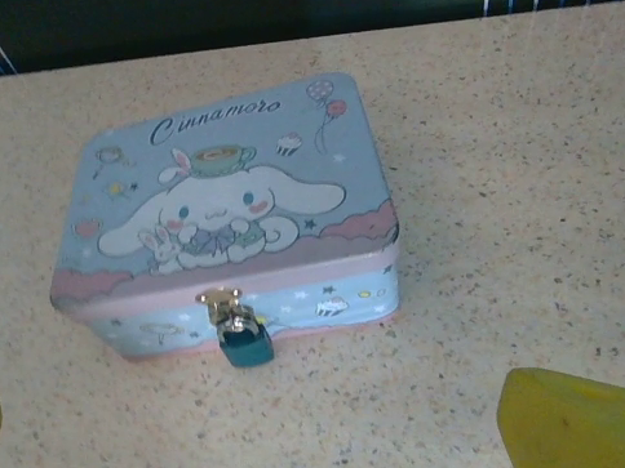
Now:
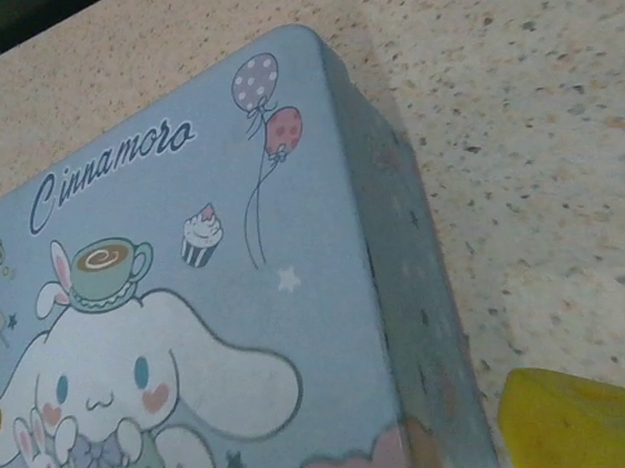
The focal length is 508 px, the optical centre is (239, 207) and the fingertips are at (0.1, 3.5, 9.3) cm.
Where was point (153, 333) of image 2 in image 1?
[256, 182]
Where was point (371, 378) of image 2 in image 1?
[378, 187]
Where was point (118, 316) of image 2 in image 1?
[229, 178]
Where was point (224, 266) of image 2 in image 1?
[303, 154]
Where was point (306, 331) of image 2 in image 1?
[348, 174]
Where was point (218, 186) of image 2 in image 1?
[299, 125]
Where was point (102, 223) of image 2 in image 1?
[217, 139]
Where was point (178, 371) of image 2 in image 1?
[274, 195]
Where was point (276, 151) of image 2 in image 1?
[333, 114]
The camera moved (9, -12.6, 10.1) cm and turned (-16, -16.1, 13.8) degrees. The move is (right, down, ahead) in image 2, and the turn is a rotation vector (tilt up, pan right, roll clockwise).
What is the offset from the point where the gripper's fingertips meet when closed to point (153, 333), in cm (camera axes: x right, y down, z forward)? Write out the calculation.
Same point in image 1: (256, 182)
Lens distortion: small
With the camera's turn undone = (256, 182) rotated by (16, 16.1, -13.8) degrees = (383, 7)
Disparity in y = 7 - 333 = -326 px
Pixels from centre = 7 - 207 = -200 px
Depth = (focal length * move down - pixels from centre * move ahead) / disparity = (508 * (-12.6) - (-200) * 10.1) / (-326) = (-6400.8 - (-2020)) / (-326) = -4380.8 / (-326) = 13.4 cm
Right of the camera = (x - centre x) * depth / focal length = (153 - 239) * 13.4 / 508 = -2.3 cm
Down from the camera = (y - centre y) * depth / focal length = (333 - 207) * 13.4 / 508 = 3.3 cm
From the fingertips = (right, down, depth) - fingertips = (-2.3, 3.3, 13.4) - (0.1, 3.5, 9.3) = (-2.4, -0.2, 4.1) cm
Between the fingers? no
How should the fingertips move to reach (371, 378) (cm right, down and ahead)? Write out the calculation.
Same point in image 1: (378, 187)
Lens distortion: small
With the camera's turn undone = (378, 187) rotated by (16, 16.1, -13.8) degrees = (534, -33)
Disparity in y = -33 - 378 = -411 px
Pixels from centre = -33 - 207 = -240 px
Depth = (focal length * move down - pixels from centre * move ahead) / disparity = (508 * (-12.6) - (-240) * 10.1) / (-411) = (-6400.8 - (-2424)) / (-411) = -3976.8 / (-411) = 9.7 cm
Right of the camera = (x - centre x) * depth / focal length = (371 - 239) * 9.7 / 508 = 2.5 cm
Down from the camera = (y - centre y) * depth / focal length = (378 - 207) * 9.7 / 508 = 3.3 cm
From the fingertips = (right, down, depth) - fingertips = (2.5, 3.3, 9.7) - (0.1, 3.5, 9.3) = (2.4, -0.2, 0.4) cm
Between the fingers? maybe
